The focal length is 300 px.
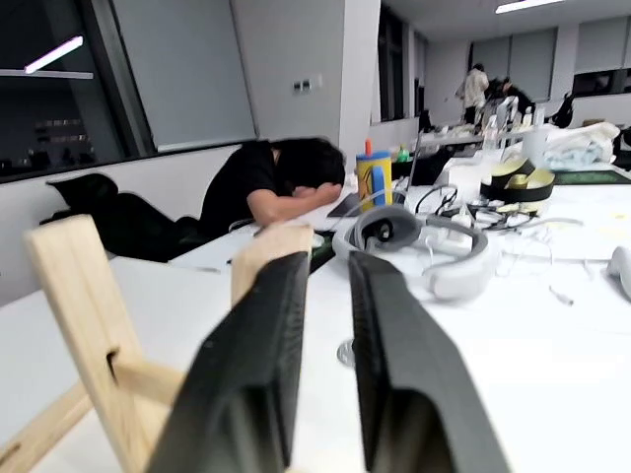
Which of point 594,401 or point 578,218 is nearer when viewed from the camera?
point 594,401

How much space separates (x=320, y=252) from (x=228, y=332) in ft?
2.145

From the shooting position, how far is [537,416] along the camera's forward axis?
27.9 cm

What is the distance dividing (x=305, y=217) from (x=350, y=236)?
18.13 inches

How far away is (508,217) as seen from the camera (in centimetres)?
77.7

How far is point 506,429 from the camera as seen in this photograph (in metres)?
0.273

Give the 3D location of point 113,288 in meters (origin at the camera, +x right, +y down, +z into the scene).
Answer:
(-0.149, 0.028, 0.215)

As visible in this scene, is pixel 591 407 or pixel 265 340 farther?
pixel 591 407

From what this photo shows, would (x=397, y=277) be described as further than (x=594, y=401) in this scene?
No

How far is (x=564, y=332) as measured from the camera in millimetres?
377

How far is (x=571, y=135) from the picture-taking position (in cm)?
123.2

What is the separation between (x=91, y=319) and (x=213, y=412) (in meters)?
0.208

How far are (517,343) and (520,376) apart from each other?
57 millimetres

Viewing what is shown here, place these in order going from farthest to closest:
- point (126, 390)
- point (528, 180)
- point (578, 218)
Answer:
1. point (528, 180)
2. point (578, 218)
3. point (126, 390)

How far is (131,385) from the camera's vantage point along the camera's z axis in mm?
204

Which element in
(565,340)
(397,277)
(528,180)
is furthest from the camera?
(528,180)

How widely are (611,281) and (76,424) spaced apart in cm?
75.8

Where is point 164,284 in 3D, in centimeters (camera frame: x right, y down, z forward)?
(-33.5, 7.3, 63.7)

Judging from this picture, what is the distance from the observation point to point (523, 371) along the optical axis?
1.079 ft

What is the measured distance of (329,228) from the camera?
0.893 m

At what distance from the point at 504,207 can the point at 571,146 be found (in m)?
0.709

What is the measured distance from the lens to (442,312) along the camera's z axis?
44.0 cm

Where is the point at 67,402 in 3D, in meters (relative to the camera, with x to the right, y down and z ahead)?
(-0.288, 0.173, 0.337)
